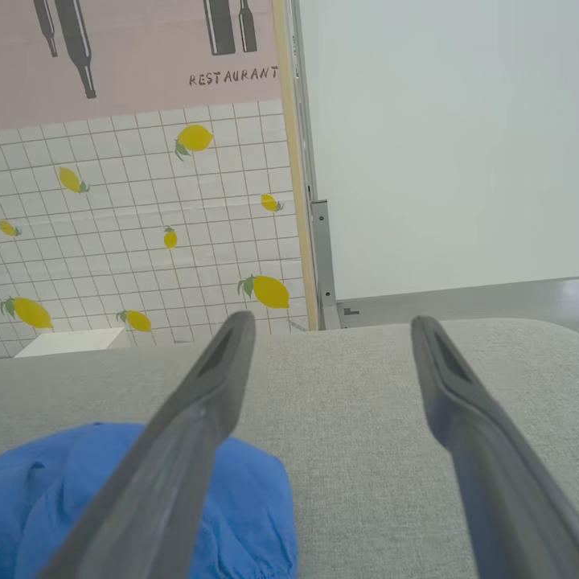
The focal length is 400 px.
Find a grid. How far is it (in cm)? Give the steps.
Position in the image: (88, 262)
Endpoints: (38, 126), (58, 330)
Size in the image = √((58 − 38)² + (330 − 126)²) = 205 px
Real size ≈ 48.1 cm
Distance from the camera = focal length × real size / size in the image = 400 × 48.1 / 205 = 93.9 cm
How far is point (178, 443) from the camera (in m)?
0.074
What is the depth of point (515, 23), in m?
0.878
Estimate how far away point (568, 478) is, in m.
0.242
